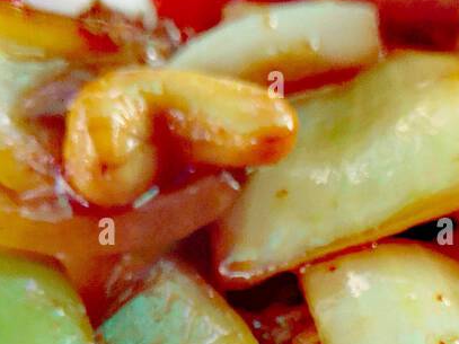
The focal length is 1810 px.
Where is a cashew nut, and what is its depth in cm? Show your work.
Location: (181, 115)
Endpoints: (64, 142), (292, 111)
Span in pixels = √((292 - 64)² + (142 - 111)²) = 230 px
Real span ≈ 2.7 cm
Depth = focal length · real span / span in pixels = 1810 · 2.7 / 230 = 21.2 cm
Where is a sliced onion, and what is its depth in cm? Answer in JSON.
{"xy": [377, 165], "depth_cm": 21.8}
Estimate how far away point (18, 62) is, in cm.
22.2
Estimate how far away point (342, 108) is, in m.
0.225
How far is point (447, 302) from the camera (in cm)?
21.4
